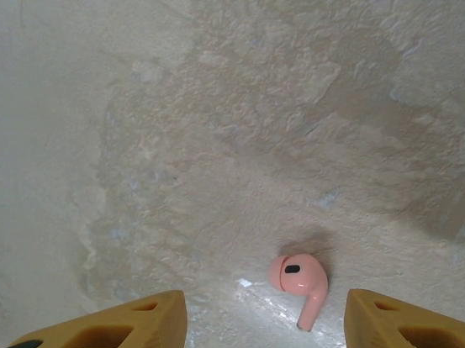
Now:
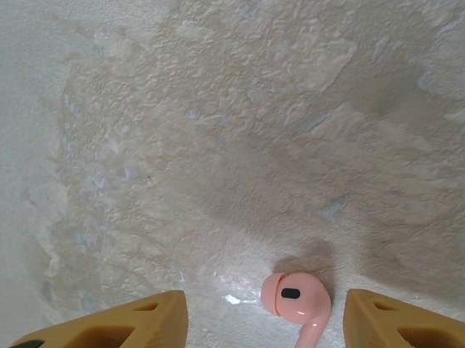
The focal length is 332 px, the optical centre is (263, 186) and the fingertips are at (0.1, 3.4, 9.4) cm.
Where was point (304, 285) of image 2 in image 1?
[304, 262]
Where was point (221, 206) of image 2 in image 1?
[235, 200]
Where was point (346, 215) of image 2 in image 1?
[337, 204]
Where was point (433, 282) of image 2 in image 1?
[412, 258]
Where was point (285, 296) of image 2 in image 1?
[288, 272]
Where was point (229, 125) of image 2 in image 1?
[241, 133]
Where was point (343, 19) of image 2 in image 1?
[329, 47]
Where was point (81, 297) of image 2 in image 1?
[114, 286]
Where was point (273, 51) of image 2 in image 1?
[276, 73]
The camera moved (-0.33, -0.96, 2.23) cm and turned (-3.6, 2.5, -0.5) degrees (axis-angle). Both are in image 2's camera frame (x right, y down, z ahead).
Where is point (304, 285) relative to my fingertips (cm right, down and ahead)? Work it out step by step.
In image 1: (304, 262)
Lens distortion: small
Without the rotation = (304, 262) rotated by (3.6, -2.5, 0.5) degrees = (288, 240)
Shift in y = 240 - 285 = -45 px
Pixels from centre = 240 - 186 = 54 px
Depth = (focal length * move down - pixels from centre * move ahead) / shift = (332 * (-0.96) - 54 * 2.23) / (-45) = (-318.72 - 120.42) / (-45) = -439.14 / (-45) = 9.8 cm
Right of the camera = (x - centre x) * depth / focal length = (304 - 263) * 9.8 / 332 = 1.2 cm
Down from the camera = (y - centre y) * depth / focal length = (285 - 186) * 9.8 / 332 = 2.9 cm
From the fingertips = (right, down, depth) - fingertips = (1.2, 2.9, 9.8) - (0.1, 3.4, 9.4) = (1.1, -0.5, 0.4) cm
Is that point where the fingertips would close? maybe
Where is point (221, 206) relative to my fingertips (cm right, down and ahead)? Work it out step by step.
In image 1: (235, 200)
Lens distortion: small
Without the rotation = (235, 200) rotated by (3.6, -2.5, 0.5) degrees = (220, 179)
Shift in y = 179 - 206 = -27 px
Pixels from centre = 179 - 186 = -7 px
Depth = (focal length * move down - pixels from centre * move ahead) / shift = (332 * (-0.96) - (-7) * 2.23) / (-27) = (-318.72 - (-15.61)) / (-27) = -303.11 / (-27) = 11.2 cm
Right of the camera = (x - centre x) * depth / focal length = (221 - 263) * 11.2 / 332 = -1.4 cm
Down from the camera = (y - centre y) * depth / focal length = (206 - 186) * 11.2 / 332 = 0.7 cm
From the fingertips = (right, down, depth) - fingertips = (-1.4, 0.7, 11.2) - (0.1, 3.4, 9.4) = (-1.5, -2.7, 1.8) cm
Is that point where the fingertips would close? no
